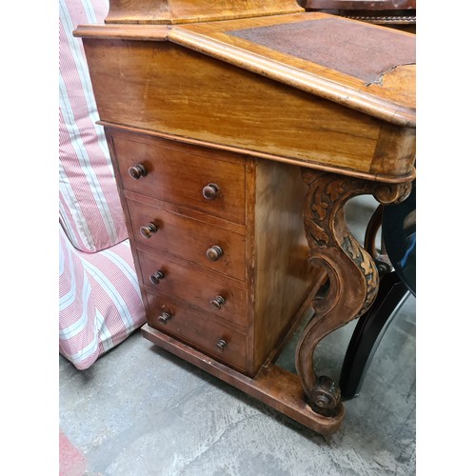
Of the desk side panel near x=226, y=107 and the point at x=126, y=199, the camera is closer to the desk side panel near x=226, y=107.
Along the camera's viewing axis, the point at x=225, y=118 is 738 mm out.
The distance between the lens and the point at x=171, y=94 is 768 mm.
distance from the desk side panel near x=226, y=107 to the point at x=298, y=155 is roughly 129 mm
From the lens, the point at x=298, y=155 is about 707 mm away.
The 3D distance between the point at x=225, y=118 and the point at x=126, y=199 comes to 328 mm.
